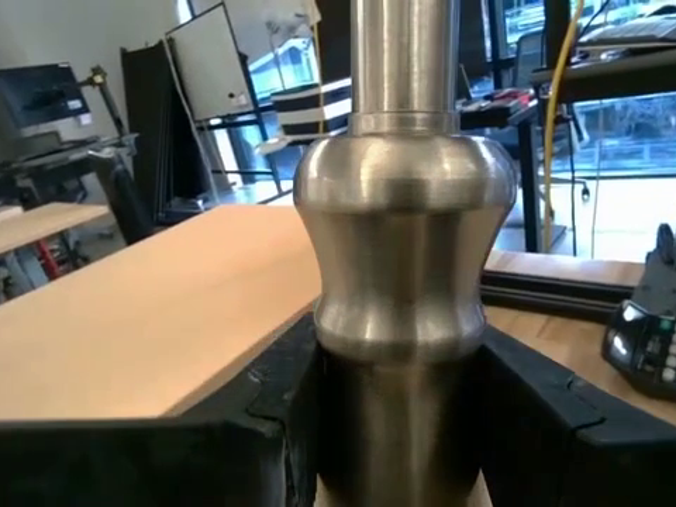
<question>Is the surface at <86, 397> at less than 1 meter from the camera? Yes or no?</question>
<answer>Yes</answer>
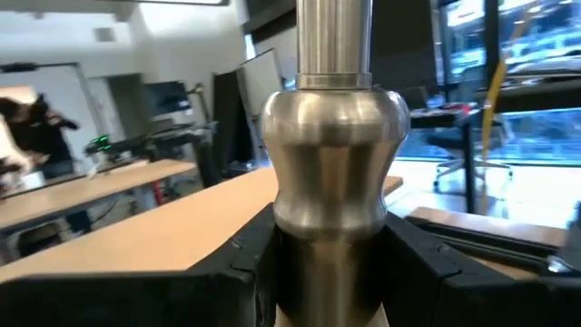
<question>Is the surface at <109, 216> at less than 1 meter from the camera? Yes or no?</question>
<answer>No</answer>
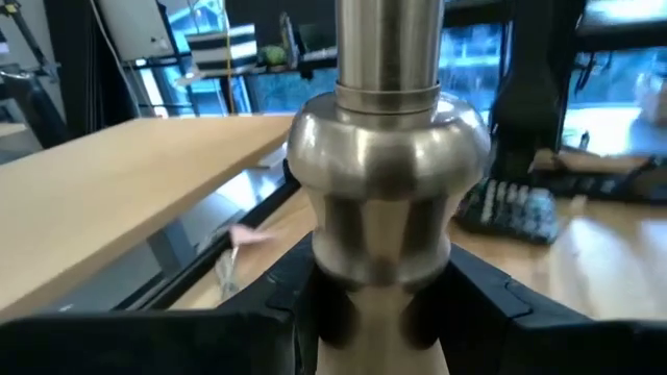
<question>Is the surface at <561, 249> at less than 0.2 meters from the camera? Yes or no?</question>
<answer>No</answer>
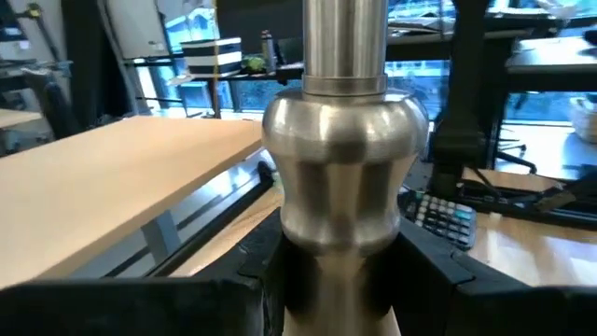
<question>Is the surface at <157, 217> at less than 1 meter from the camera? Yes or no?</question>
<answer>Yes</answer>
